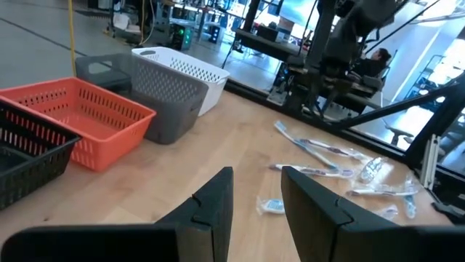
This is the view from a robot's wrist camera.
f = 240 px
In the gripper's forward direction, the gap from the tips to the orange bin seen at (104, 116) measures 255 mm.
The side-to-side move that centers the gripper on the orange bin is 215 mm left.
